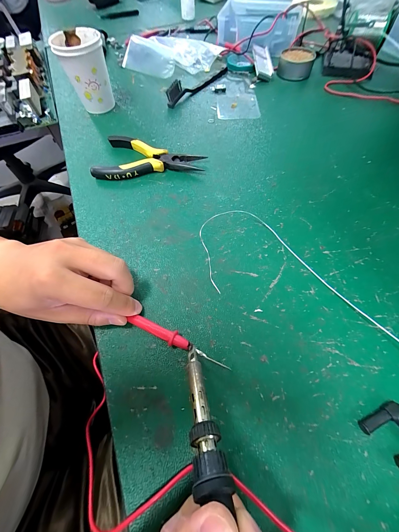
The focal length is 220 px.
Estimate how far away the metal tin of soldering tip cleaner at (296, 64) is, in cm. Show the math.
Edge pixels: (278, 63), (313, 63)
Actual span ≈ 6.8 cm
Span in pixels = 313 - 278 = 35 px
Depth = focal length × actual span / span in pixels = 220 × 6.8 / 35 = 42.7 cm
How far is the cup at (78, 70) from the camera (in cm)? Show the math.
Edge pixels: (76, 27), (95, 114)
Actual span ≈ 14.6 cm
Span in pixels = √((95 - 76)² + (114 - 27)²) = 89 px
Depth = focal length × actual span / span in pixels = 220 × 14.6 / 89 = 36.1 cm
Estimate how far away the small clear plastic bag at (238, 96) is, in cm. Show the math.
Edge pixels: (228, 73), (228, 120)
Actual span ≈ 8.8 cm
Span in pixels = 120 - 73 = 47 px
Depth = focal length × actual span / span in pixels = 220 × 8.8 / 47 = 41.2 cm
